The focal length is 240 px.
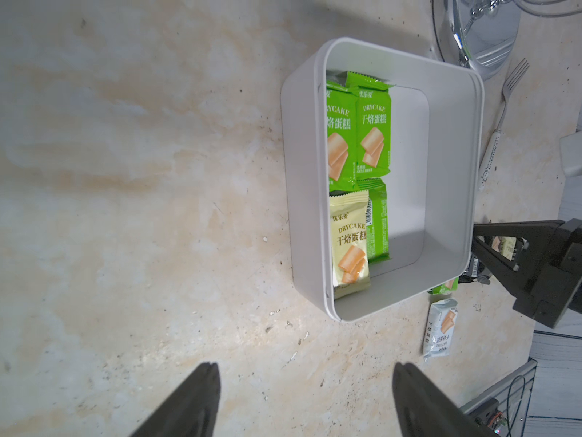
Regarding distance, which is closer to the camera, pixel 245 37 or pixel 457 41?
pixel 245 37

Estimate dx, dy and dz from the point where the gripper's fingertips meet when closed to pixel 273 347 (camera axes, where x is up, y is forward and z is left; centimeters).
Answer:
(-5.7, 12.6, 1.8)

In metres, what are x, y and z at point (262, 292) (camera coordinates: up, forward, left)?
(-0.060, 0.208, 0.024)

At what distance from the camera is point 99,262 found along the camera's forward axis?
0.15m

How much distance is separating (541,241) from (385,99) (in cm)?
16.1

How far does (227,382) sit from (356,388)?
0.528 feet

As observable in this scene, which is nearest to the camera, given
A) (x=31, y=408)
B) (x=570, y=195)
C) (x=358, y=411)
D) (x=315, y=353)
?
(x=31, y=408)

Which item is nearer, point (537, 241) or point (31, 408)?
point (31, 408)

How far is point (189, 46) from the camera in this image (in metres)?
0.16

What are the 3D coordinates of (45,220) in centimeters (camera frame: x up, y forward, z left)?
(-0.1, 14.1, 13.8)

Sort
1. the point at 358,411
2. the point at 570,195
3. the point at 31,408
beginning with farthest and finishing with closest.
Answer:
1. the point at 570,195
2. the point at 358,411
3. the point at 31,408

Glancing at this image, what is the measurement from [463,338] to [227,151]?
45.2 centimetres

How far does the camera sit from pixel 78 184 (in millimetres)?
146

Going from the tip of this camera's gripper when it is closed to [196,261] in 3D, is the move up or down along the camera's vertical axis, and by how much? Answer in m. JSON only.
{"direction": "up", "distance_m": 0.024}

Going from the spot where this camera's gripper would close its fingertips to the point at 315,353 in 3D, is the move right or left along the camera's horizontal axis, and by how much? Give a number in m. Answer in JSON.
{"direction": "right", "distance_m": 0.022}

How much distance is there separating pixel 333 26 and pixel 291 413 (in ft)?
1.10

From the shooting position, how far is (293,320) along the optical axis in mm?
226

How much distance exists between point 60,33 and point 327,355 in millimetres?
302

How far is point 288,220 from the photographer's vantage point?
0.677 ft

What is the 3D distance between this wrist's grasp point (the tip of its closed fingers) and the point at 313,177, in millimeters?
104

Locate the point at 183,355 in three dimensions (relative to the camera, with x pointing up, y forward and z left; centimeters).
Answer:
(-9.8, 18.4, 8.2)

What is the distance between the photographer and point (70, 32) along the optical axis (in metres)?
0.14

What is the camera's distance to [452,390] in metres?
0.39

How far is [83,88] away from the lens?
142 mm

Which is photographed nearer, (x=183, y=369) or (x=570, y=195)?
(x=183, y=369)

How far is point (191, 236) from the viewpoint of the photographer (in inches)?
6.97

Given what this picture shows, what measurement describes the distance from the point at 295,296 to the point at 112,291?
0.452ft
